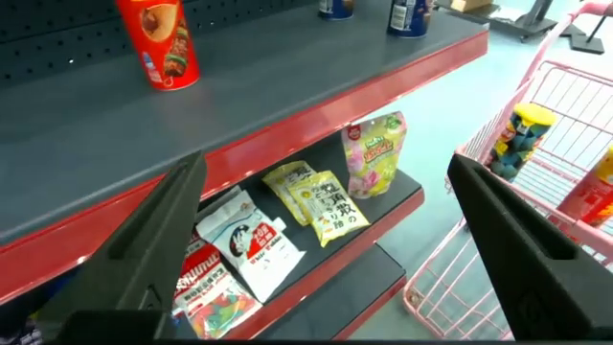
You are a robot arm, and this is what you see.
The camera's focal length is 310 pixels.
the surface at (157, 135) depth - 334 mm.
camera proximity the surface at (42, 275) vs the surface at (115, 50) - The surface at (42, 275).
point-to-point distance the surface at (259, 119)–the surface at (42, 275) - 238 mm.
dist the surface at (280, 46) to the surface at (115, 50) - 252 mm.
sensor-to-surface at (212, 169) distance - 313 mm.
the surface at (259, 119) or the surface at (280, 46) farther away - The surface at (280, 46).
